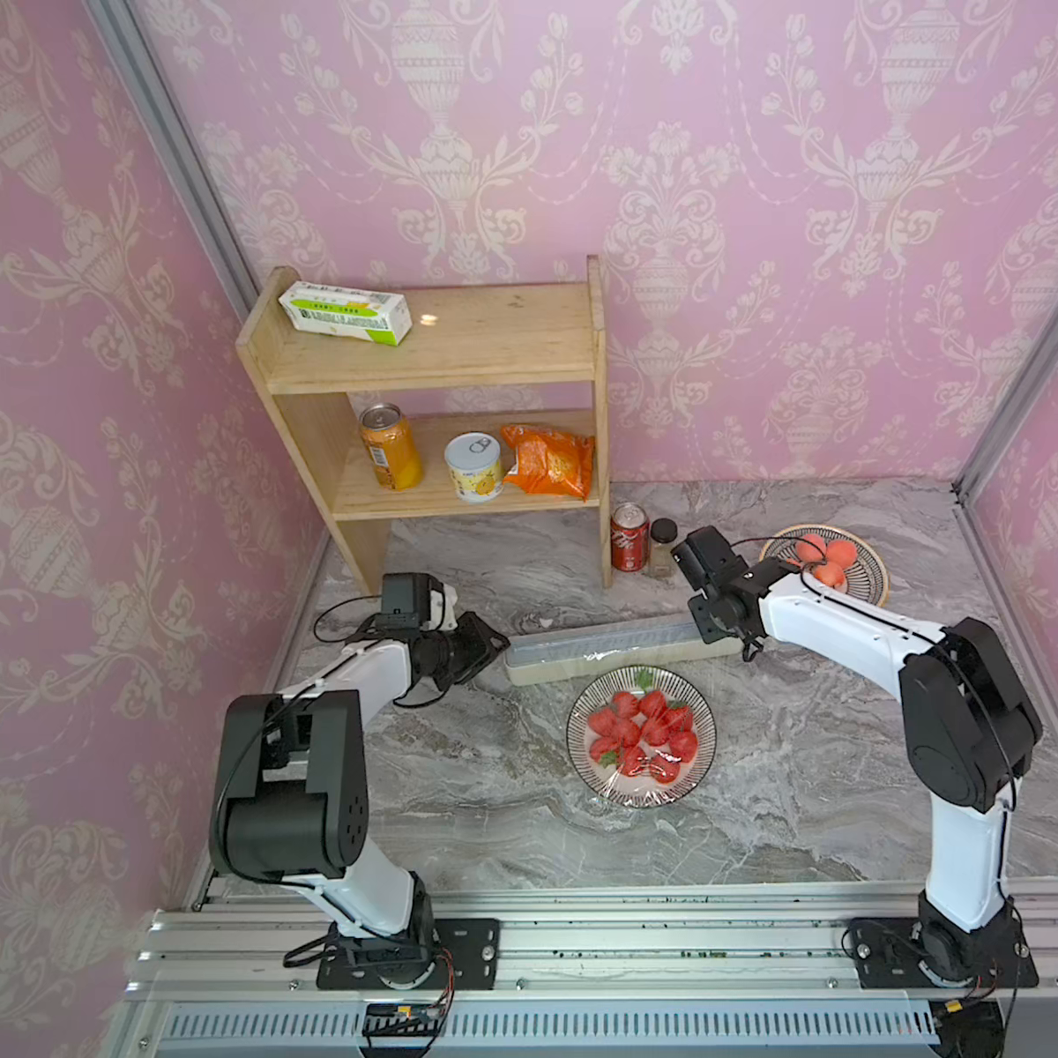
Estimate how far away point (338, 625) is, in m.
1.040
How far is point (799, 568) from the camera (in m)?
0.689
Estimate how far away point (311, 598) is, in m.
1.139
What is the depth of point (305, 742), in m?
0.515
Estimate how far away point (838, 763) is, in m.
0.898
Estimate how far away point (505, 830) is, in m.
0.849
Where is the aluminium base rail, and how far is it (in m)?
(784, 958), 0.766 m
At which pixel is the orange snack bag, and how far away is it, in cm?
(546, 463), 89.8 cm
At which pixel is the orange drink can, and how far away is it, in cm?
(392, 443), 85.5 cm
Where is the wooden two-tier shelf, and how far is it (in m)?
(308, 378), 0.745 m
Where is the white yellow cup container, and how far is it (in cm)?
(476, 464), 88.0 cm
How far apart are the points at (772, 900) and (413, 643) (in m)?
0.544
